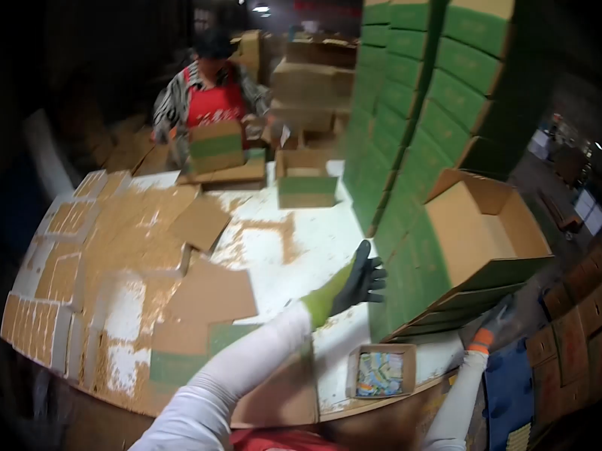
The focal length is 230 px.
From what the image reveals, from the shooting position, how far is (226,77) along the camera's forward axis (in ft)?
3.161

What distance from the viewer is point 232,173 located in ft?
3.474

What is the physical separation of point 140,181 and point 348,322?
1371mm

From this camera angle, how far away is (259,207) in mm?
1043

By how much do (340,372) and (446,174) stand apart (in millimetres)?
599

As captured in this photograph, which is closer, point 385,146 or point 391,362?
point 391,362

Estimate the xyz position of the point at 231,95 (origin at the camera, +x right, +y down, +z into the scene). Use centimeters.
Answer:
(-36.7, -68.0, 103.8)

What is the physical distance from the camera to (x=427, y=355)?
1.985 feet

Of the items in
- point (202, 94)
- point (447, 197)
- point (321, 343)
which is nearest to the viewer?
point (447, 197)

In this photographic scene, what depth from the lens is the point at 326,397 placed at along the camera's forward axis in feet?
1.761

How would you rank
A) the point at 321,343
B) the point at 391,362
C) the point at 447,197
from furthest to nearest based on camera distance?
1. the point at 321,343
2. the point at 391,362
3. the point at 447,197

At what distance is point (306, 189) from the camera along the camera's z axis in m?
0.979

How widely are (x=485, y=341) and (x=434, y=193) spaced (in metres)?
0.338

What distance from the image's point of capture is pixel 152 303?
67.8 cm

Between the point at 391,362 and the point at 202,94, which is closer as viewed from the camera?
the point at 391,362

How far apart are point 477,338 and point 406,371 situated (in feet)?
0.873

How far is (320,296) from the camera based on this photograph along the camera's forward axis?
340mm

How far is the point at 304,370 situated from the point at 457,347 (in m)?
0.571

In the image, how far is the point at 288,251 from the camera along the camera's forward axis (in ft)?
2.909

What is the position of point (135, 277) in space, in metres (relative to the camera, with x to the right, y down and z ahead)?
(-0.643, 0.206, 0.709)

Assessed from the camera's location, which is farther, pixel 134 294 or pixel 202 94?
pixel 202 94

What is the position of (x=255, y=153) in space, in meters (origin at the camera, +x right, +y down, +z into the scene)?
(-0.258, -0.402, 1.236)

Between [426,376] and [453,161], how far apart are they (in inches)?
26.35
